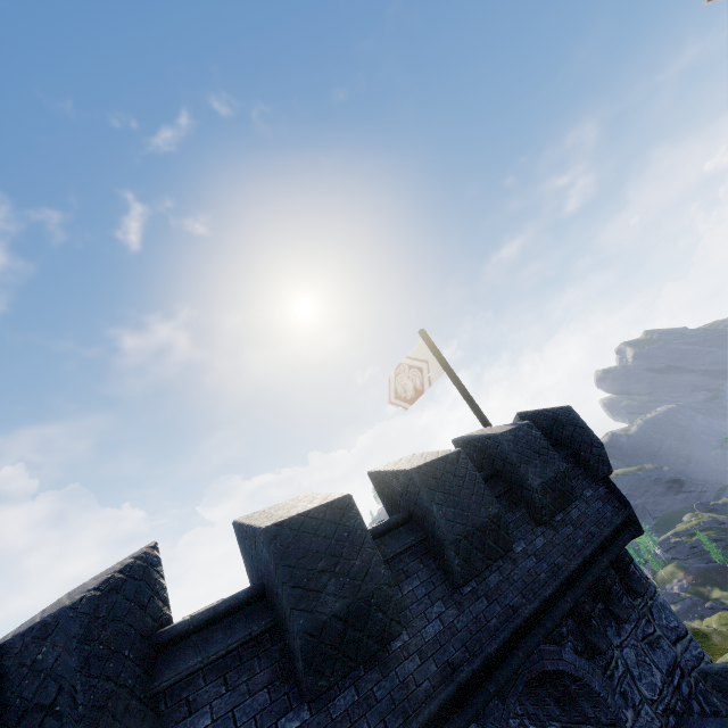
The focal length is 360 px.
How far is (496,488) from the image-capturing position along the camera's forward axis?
281 inches

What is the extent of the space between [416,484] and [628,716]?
503cm

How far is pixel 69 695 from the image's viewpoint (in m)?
2.98

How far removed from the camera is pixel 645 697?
628 cm

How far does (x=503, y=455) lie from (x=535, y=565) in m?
1.98

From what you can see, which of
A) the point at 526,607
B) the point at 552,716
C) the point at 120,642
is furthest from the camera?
the point at 552,716

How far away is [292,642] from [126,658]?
1.59m

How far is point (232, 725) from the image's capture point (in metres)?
3.66

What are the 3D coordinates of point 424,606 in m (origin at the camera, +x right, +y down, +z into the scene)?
(0.87, 3.46, 5.19)

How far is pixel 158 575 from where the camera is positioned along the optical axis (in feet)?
14.2

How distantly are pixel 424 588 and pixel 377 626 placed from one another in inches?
46.4

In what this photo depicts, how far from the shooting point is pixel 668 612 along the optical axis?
7.74 meters

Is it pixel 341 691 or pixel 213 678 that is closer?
pixel 213 678

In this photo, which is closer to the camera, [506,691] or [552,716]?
[506,691]

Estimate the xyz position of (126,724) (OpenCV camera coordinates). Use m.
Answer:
(-2.09, 3.17, 3.21)

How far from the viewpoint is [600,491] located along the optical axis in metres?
8.54

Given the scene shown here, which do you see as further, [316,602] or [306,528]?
[306,528]

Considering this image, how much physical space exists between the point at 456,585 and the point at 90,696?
442 centimetres

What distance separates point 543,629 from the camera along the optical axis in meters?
5.82

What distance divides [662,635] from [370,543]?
7.05m

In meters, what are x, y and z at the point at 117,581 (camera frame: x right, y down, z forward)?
(-2.59, 2.29, 3.83)

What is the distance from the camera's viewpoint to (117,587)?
3.80 m

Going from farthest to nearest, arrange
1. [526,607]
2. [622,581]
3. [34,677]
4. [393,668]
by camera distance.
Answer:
[622,581] → [526,607] → [393,668] → [34,677]
